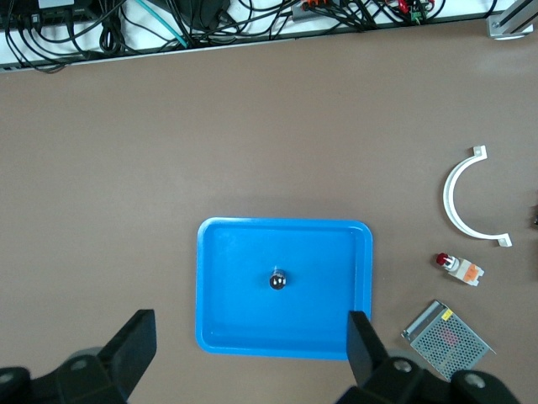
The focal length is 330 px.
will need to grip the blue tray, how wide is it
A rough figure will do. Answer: approximately 333 millimetres
